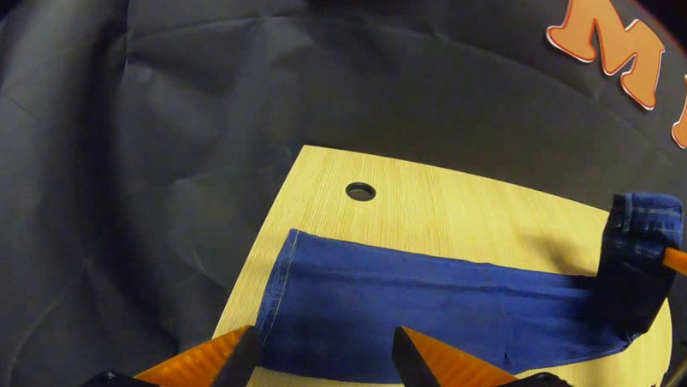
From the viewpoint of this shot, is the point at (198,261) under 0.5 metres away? no
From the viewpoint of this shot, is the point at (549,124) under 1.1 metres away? yes
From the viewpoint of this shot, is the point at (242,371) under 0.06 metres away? no
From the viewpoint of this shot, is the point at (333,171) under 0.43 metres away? no
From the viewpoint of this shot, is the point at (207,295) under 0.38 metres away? no
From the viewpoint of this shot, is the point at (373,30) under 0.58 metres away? yes
